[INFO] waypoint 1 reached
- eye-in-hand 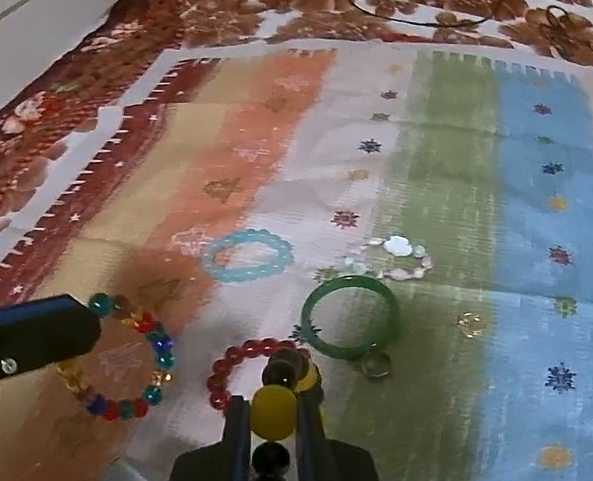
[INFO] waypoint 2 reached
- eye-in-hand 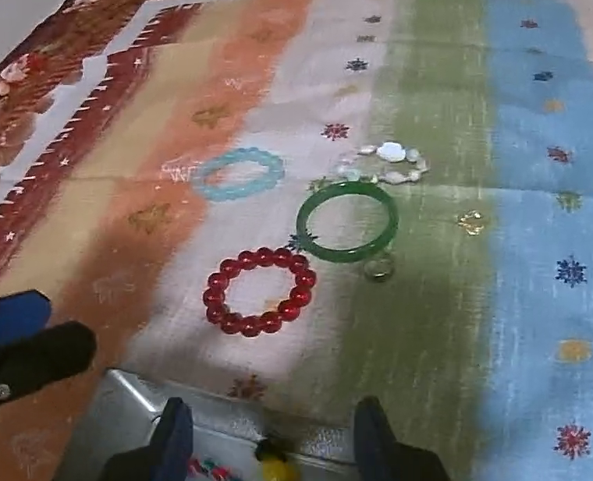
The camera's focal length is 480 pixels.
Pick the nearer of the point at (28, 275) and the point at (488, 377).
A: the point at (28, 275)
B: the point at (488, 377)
B
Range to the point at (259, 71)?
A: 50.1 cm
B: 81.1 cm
A
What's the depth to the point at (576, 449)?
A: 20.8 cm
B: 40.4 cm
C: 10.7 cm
A
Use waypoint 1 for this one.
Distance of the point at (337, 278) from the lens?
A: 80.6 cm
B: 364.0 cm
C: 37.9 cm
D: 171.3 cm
C
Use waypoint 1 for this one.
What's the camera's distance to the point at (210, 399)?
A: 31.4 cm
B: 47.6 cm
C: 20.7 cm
A
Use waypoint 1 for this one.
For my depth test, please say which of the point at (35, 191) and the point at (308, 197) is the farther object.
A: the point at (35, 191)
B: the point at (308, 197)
A
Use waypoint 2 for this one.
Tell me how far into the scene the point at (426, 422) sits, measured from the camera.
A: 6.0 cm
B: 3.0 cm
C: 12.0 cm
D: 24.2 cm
D
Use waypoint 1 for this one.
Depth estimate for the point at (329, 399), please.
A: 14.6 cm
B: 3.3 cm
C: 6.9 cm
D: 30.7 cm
D
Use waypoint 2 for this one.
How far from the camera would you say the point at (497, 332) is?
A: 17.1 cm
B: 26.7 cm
B
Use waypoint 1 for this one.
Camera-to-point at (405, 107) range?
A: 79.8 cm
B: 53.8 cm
B
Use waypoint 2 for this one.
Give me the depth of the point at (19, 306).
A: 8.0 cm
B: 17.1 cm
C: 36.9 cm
B
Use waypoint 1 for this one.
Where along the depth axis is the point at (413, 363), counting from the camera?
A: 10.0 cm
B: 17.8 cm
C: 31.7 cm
C
